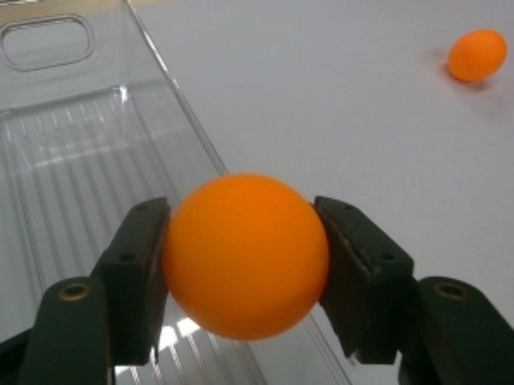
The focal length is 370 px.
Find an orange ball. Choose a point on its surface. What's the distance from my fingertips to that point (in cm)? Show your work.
Where the fingertips would meet: at (236, 229), depth ≈ 11.4 cm
Orange ball: at (478, 52), depth ≈ 29.6 cm
Ahead = object depth - fingertip depth = 29.6 - 11.4 = 18.2 cm
Right of the fingertips ≈ 20.9 cm
Down from the fingertips ≈ -12.9 cm
Straight-line distance = √(ahead² + right² + down²) = √(18.2² + 20.9² + (-12.9)²) = 30.6 cm
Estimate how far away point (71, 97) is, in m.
0.268
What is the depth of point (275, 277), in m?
0.068
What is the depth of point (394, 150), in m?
0.270
